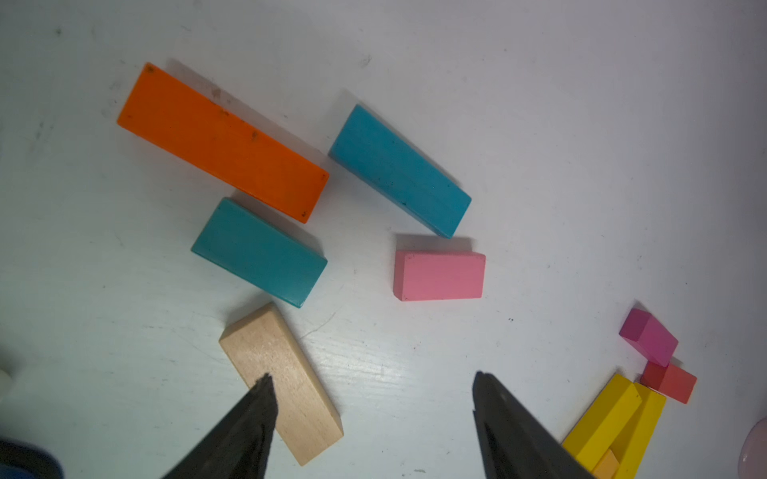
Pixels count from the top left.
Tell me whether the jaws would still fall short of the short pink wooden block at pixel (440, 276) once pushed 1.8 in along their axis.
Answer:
Yes
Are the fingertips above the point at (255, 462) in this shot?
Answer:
Yes
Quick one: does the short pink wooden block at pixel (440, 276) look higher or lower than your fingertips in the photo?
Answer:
Higher
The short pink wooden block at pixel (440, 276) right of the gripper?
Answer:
Yes
